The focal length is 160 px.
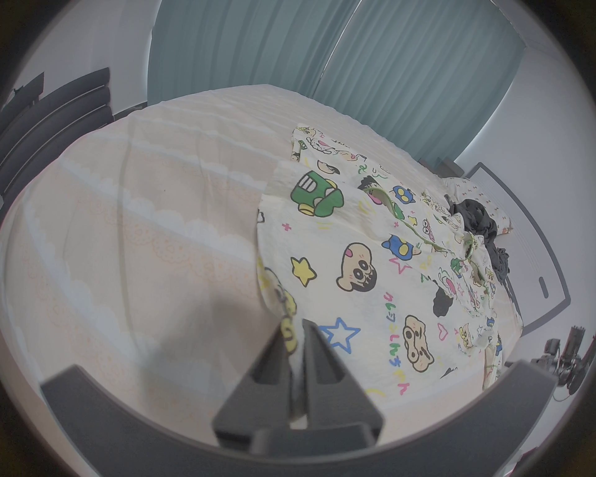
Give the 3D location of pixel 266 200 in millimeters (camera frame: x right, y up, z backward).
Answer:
(-27, 33, -136)

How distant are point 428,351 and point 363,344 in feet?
0.257

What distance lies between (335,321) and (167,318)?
3.77 inches

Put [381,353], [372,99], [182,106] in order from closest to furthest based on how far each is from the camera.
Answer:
1. [381,353]
2. [182,106]
3. [372,99]

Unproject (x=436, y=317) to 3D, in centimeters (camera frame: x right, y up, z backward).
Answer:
(14.0, -7.9, -12.0)

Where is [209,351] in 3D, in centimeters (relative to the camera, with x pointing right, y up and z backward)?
(-4.3, -5.5, -6.2)

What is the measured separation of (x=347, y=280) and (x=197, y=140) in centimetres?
23.2

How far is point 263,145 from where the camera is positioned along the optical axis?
0.207 meters

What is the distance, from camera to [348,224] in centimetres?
15.6

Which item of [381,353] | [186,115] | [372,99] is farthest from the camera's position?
[372,99]

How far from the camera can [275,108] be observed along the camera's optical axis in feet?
1.261

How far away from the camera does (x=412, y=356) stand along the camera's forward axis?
92mm

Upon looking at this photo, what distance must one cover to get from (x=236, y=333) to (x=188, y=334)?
2.5cm

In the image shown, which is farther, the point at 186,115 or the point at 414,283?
the point at 186,115

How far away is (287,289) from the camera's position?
0.300ft

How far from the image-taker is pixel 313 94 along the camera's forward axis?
3.378 feet

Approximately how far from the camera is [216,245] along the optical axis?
0.322 ft

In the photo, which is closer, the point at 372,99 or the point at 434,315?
the point at 434,315

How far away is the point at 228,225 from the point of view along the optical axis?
0.362ft

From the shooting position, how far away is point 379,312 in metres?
0.109

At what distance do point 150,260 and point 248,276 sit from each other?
0.062 m

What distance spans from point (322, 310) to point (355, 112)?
1.578 m

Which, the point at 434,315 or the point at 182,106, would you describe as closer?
the point at 434,315
